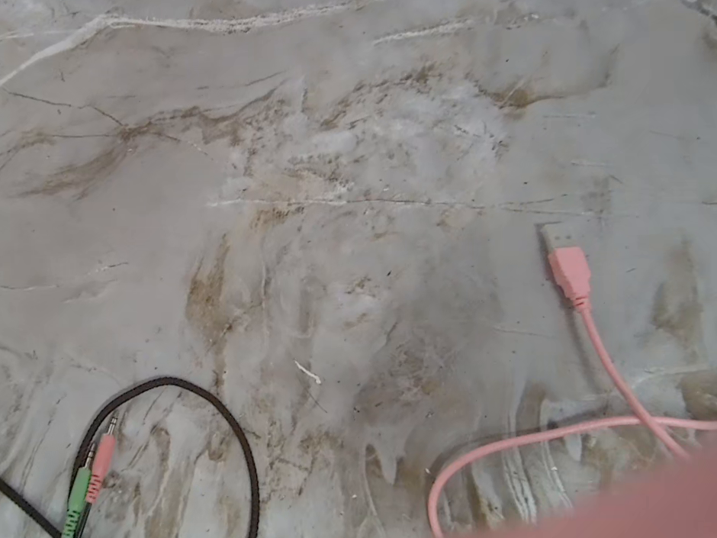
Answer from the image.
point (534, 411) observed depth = 0.311 metres
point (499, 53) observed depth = 0.391 metres
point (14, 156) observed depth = 0.309 metres
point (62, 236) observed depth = 0.296 metres
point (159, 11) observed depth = 0.368 metres
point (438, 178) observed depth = 0.351 metres
